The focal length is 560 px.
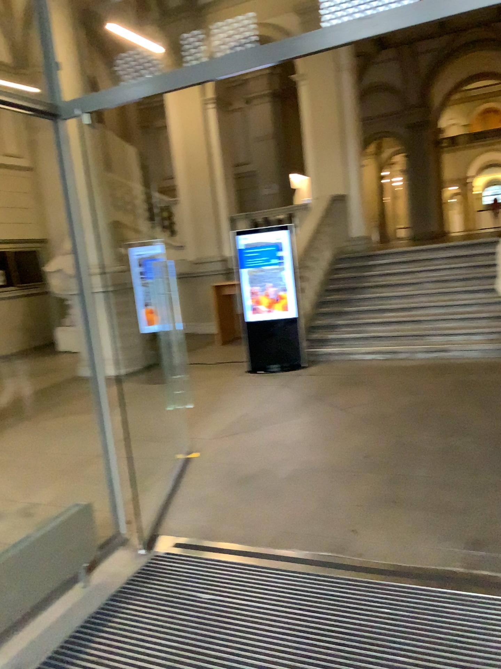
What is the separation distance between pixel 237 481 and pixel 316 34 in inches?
105

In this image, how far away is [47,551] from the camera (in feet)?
8.07

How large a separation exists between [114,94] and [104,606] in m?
2.40

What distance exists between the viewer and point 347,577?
2523 mm

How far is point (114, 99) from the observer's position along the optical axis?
2.70m

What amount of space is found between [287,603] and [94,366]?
1508 millimetres

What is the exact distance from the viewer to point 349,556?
8.81 feet

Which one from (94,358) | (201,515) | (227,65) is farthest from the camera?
(201,515)

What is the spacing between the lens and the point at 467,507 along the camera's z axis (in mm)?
3035

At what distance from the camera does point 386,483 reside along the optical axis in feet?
11.3

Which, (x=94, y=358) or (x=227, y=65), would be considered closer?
(x=227, y=65)

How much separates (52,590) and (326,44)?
2.67 meters

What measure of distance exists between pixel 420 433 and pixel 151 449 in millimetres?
2128

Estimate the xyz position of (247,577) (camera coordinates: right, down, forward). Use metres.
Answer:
(-0.02, 1.15, 2.60)

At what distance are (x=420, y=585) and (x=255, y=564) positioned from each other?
770mm

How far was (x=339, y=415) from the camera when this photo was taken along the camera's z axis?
4.86 metres

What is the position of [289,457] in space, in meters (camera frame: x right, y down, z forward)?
(0.28, 0.91, 4.06)

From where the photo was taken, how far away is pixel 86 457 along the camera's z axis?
14.7 feet

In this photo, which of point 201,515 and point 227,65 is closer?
point 227,65

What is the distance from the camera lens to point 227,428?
4898 mm

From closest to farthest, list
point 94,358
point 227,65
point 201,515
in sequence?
point 227,65 → point 94,358 → point 201,515

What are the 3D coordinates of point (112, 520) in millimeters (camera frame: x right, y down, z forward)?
(-797, 1071, 3178)
